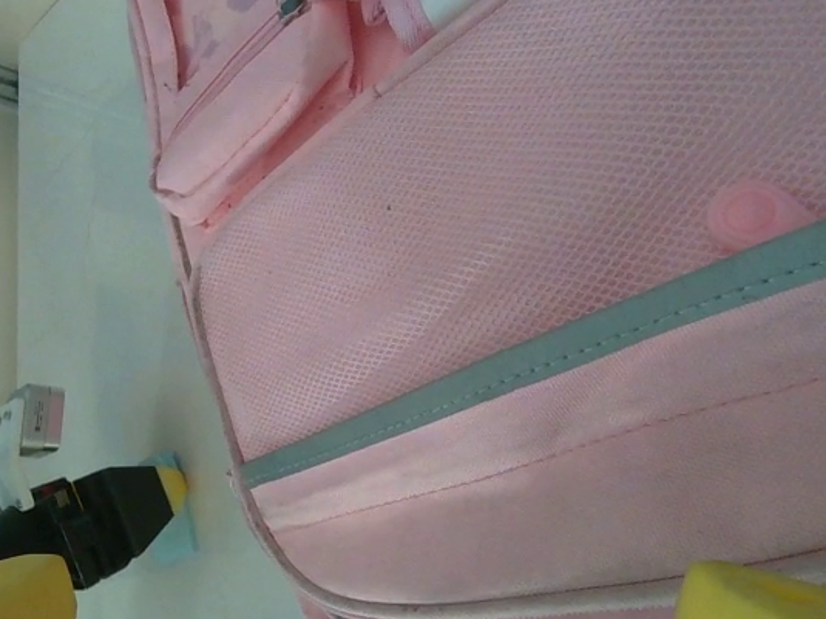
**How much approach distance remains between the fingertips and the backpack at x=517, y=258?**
~0.084 m.

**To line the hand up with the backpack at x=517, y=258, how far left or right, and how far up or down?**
0.037 m right / 0.028 m up.

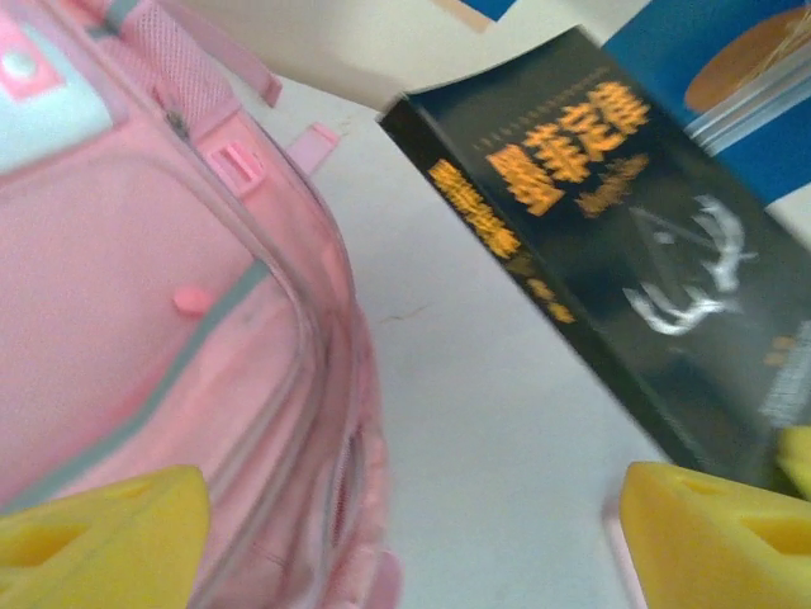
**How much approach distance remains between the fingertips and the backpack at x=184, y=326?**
~0.129 m.

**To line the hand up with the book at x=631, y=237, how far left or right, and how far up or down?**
0.086 m right / 0.007 m up.

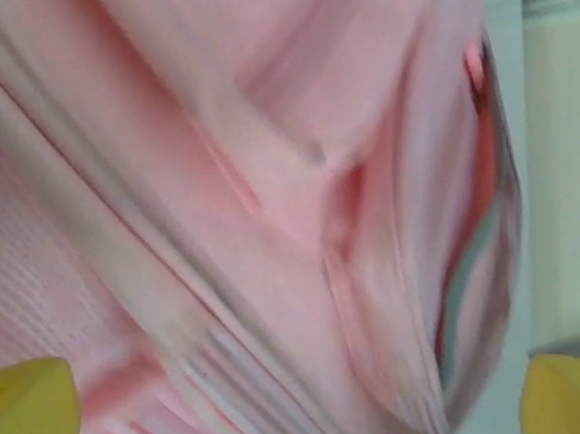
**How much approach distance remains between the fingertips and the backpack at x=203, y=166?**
~0.057 m.

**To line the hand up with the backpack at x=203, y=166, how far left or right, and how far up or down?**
0.022 m left / 0.008 m up.

